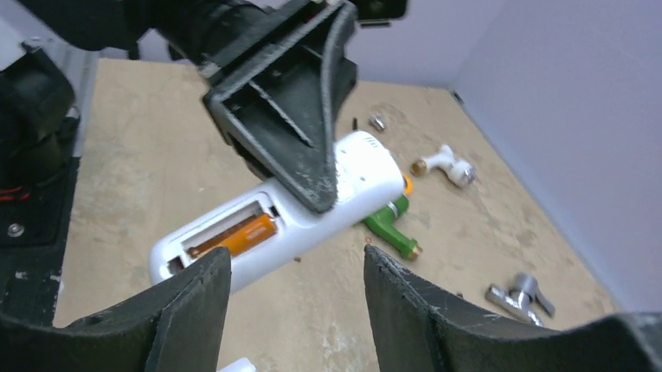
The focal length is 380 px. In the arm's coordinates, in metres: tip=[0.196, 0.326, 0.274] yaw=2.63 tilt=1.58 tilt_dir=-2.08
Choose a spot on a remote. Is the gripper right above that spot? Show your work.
Remote: pixel (292, 227)
Spot straight below the gripper: below the image
Error right in the image ≈ 0.003 m
Error up in the image ≈ 0.034 m
Image right, in the arm's axes = (cos(yaw), sin(yaw)) = (cos(2.63), sin(2.63)) = (-0.872, 0.490)
Image up, in the arm's axes = (-sin(yaw), cos(yaw)) = (-0.490, -0.872)
Move = error right * image right + error up * image up = 0.003 * (-0.872, 0.490) + 0.034 * (-0.490, -0.872) = (-0.019, -0.028) m
Goal = tip + move = (0.196, 0.326) + (-0.019, -0.028) = (0.177, 0.298) m
Distance to move = sqrt((-0.019)^2 + (-0.028)^2) = 0.034 m
Lined up (within 0.02 m)? 0.034 >= 0.02, so no
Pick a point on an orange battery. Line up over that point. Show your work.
Orange battery: pixel (236, 238)
Spot straight below the gripper: below the image
Error right in the image ≈ -0.023 m
Error up in the image ≈ 0.029 m
Image right, in the arm's axes = (cos(yaw), sin(yaw)) = (cos(2.63), sin(2.63)) = (-0.872, 0.490)
Image up, in the arm's axes = (-sin(yaw), cos(yaw)) = (-0.490, -0.872)
Move = error right * image right + error up * image up = -0.023 * (-0.872, 0.490) + 0.029 * (-0.490, -0.872) = (0.006, -0.037) m
Goal = tip + move = (0.196, 0.326) + (0.006, -0.037) = (0.202, 0.289) m
Distance to move = sqrt(0.006^2 + (-0.037)^2) = 0.037 m
Already lined up (within 0.02 m)? 0.037 >= 0.02, so no
